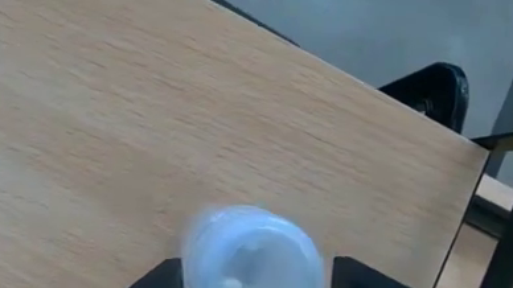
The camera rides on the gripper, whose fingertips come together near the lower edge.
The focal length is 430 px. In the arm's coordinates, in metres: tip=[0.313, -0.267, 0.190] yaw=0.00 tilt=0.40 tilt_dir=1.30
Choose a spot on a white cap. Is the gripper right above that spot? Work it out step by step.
White cap: at (251, 259)
Going straight down, the gripper lands at: (256, 268)
Error right in the picture: about -0.001 m
Error up in the picture: about 0.003 m
Picture right, in the arm's axes = (cos(yaw), sin(yaw)) = (cos(0.00), sin(0.00)) = (1.000, 0.000)
Picture up, in the arm's axes = (-sin(yaw), cos(yaw)) = (0.000, 1.000)
Move = error right * picture right + error up * picture up = -0.001 * (1.000, 0.000) + 0.003 * (0.000, 1.000) = (-0.001, 0.003) m
Target = tip + move = (0.313, -0.267) + (-0.001, 0.003) = (0.312, -0.264) m
Length of the move = sqrt((-0.001)^2 + 0.003^2) = 0.003 m
Lined up (within 0.02 m)? 0.003 < 0.02, so yes
